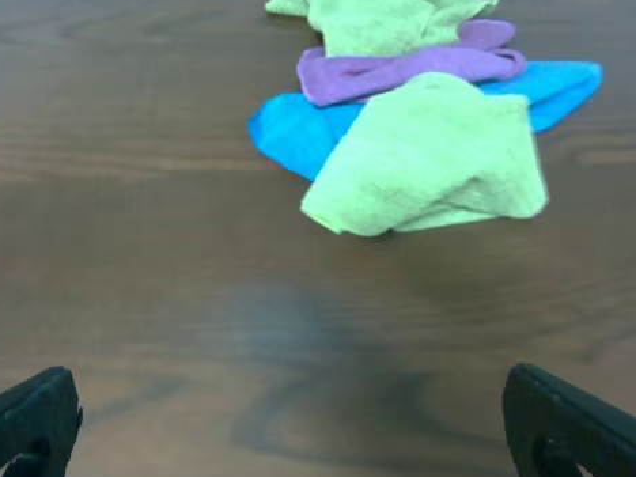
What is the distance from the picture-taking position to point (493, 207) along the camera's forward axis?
1.100 feet

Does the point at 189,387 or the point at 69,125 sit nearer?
the point at 189,387

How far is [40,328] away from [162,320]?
8.3cm

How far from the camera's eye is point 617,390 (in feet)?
0.950

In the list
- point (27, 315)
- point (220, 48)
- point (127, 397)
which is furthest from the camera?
point (220, 48)

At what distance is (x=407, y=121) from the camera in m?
0.300

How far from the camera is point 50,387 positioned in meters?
0.082

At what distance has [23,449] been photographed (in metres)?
0.073

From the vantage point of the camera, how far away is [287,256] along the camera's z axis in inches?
13.09

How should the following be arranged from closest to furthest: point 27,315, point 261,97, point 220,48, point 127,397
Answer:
point 127,397
point 27,315
point 261,97
point 220,48

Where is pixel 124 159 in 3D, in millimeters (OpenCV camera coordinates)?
(-173, -71, 382)

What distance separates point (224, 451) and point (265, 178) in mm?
216

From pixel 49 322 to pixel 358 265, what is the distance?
0.222 meters

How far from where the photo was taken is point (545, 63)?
1.509ft

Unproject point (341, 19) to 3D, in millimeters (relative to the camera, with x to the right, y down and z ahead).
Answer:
(24, -225, 455)

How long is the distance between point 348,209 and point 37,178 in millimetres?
271

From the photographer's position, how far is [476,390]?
0.283 m

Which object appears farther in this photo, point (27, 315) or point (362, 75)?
point (362, 75)

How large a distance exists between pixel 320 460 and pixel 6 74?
0.492 m

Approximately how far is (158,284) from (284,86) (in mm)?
250

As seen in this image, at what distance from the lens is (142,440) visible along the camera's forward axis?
25.1cm

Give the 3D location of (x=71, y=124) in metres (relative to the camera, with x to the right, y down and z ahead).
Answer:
(-0.237, -0.110, 0.404)
